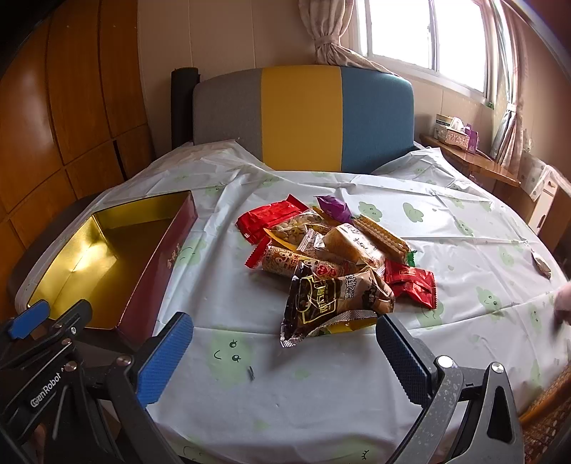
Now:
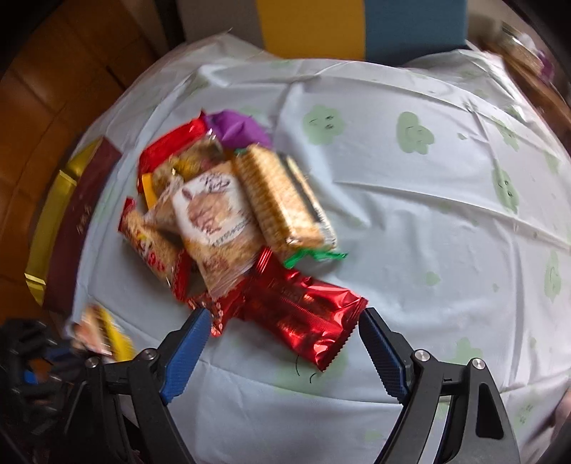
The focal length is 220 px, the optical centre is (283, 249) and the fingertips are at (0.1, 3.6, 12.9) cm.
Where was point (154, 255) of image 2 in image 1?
[324, 267]
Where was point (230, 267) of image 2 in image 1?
[380, 263]
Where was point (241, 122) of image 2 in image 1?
[345, 204]
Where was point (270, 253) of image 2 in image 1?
[391, 259]
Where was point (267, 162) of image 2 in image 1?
[373, 222]
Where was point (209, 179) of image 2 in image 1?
[347, 227]
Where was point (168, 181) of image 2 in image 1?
[302, 231]
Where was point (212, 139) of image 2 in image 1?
[316, 213]
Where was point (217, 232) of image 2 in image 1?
[368, 248]
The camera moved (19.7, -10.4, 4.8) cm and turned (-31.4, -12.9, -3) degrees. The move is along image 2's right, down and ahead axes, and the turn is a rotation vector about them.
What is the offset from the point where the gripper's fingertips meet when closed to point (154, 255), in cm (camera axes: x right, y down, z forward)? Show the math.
Same point in image 1: (324, 267)
Lens distortion: too large to triangulate
Estimated depth ≈ 15.1 cm
Right of the camera ≈ -10.2 cm
Down from the camera ≈ 0.5 cm
Offset = (right, down, depth) - fingertips = (-10.2, 0.5, 15.1) - (0.1, 3.6, 12.9) = (-10.3, -3.1, 2.2) cm
Would closing now pinch that exact spot? no
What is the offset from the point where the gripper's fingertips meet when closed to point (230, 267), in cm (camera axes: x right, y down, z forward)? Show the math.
Same point in image 1: (380, 263)
Lens distortion: small
With the camera's turn undone = (380, 263) rotated by (31.4, 12.9, 3) degrees = (469, 133)
Disparity in x = 469 - 230 = 239 px
Pixels from centre = 469 - 283 = 186 px
Depth = (focal length * move right - pixels from centre * move ahead) / disparity = (220 * 19.7 - 186 * 4.8) / 239 = (4334 - 892.8) / 239 = 3441.2 / 239 = 14.4 cm
Right of the camera = (x - centre x) * depth / focal length = (230 - 283) * 14.4 / 220 = -3.5 cm
Down from the camera = (y - centre y) * depth / focal length = (267 - 249) * 14.4 / 220 = 1.2 cm
Offset = (right, down, depth) - fingertips = (-3.5, 1.2, 14.4) - (0.1, 3.6, 12.9) = (-3.6, -2.4, 1.5) cm
Would closing now pinch that exact spot? no
